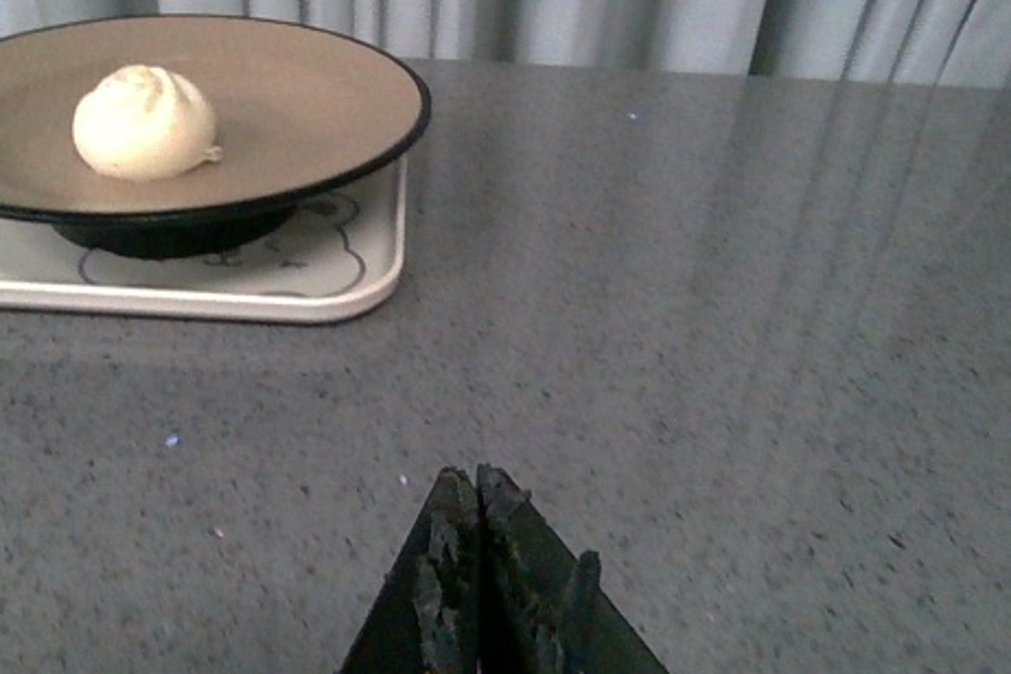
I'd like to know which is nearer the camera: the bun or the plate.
The bun.
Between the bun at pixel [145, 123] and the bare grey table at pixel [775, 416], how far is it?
254 mm.
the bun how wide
57 mm.
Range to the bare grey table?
284 mm.
